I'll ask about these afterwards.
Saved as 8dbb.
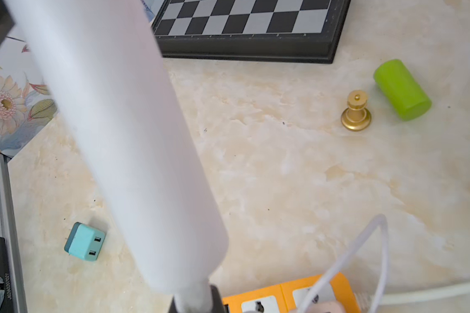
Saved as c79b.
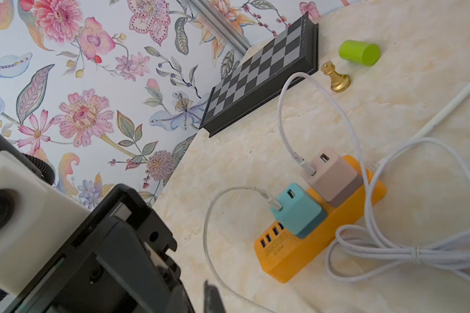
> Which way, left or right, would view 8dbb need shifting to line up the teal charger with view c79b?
right
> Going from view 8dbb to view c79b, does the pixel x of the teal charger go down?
no
